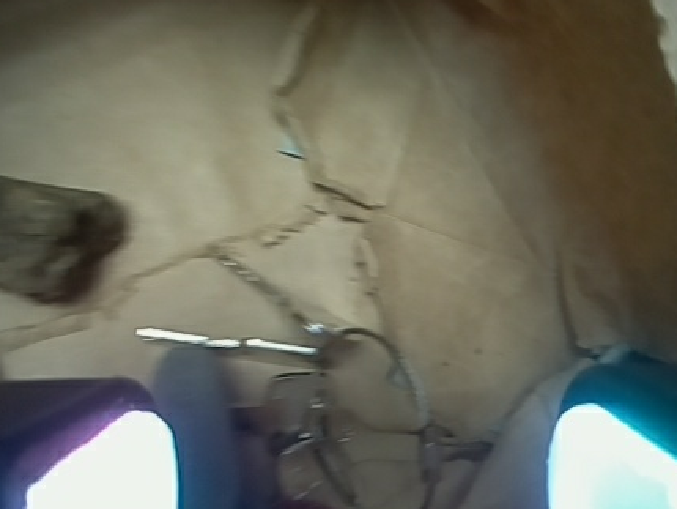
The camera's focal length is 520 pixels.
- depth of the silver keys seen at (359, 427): 15 cm
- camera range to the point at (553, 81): 16 cm
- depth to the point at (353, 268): 16 cm
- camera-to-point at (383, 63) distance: 17 cm
